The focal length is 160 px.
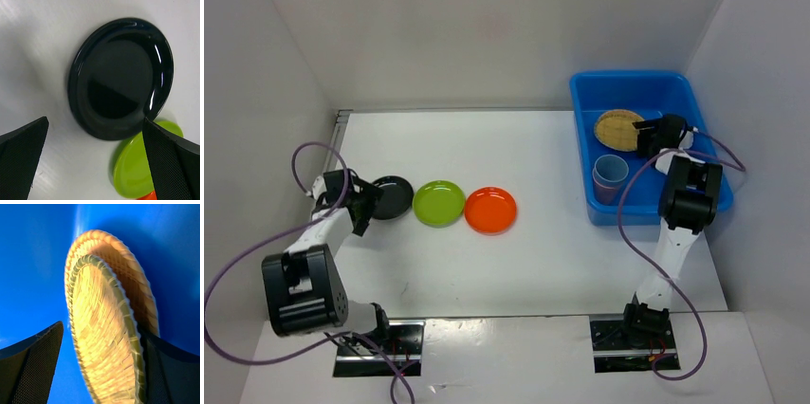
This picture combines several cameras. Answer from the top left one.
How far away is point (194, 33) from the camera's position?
24.9 cm

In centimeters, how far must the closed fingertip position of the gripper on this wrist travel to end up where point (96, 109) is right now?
5.3

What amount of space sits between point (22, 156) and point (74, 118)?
90 millimetres

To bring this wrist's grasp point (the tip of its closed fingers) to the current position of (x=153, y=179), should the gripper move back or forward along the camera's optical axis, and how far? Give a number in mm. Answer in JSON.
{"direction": "back", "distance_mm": 37}

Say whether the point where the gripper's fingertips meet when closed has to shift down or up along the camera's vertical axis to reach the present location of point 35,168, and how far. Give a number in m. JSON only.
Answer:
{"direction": "down", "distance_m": 0.033}

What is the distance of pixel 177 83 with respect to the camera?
10.52 inches

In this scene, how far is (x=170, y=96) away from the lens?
26.9cm

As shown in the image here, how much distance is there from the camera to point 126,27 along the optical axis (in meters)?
0.176

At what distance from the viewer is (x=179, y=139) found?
9.4cm

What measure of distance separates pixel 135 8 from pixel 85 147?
0.184 metres

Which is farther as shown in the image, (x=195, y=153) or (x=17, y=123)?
(x=17, y=123)

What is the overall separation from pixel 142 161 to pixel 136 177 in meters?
0.032

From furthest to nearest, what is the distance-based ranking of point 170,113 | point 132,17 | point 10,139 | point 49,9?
point 170,113
point 132,17
point 49,9
point 10,139

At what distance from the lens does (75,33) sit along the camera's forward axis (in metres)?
0.169

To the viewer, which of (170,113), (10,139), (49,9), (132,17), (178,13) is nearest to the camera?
(10,139)

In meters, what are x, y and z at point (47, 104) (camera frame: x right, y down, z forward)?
(-0.057, 0.005, 0.179)

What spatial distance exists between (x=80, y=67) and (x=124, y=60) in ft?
0.192

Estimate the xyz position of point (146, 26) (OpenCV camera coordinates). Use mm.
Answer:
(52, -83, 185)

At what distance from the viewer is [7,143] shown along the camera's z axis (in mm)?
86

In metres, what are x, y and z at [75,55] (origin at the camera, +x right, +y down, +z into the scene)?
(-0.027, -0.048, 0.176)

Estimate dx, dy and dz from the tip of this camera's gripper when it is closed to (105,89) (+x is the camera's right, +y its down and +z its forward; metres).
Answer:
(0.013, -0.031, 0.051)

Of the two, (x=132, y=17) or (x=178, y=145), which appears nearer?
(x=178, y=145)

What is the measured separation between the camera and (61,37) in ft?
0.538

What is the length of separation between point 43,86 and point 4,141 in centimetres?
9.2

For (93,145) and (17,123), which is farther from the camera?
(93,145)

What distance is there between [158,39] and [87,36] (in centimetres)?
8.8

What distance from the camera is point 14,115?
0.550 feet
